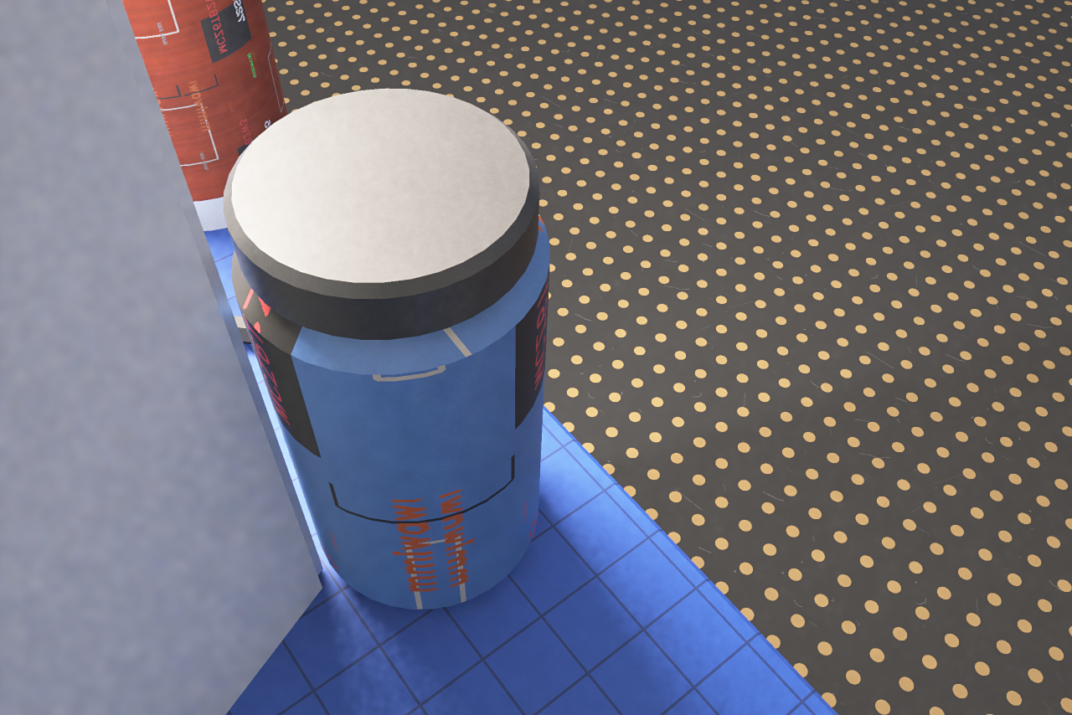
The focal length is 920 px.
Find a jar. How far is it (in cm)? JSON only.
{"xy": [400, 332], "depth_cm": 16.7}
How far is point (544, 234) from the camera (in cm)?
19.5
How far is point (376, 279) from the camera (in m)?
0.159
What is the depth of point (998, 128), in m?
1.747
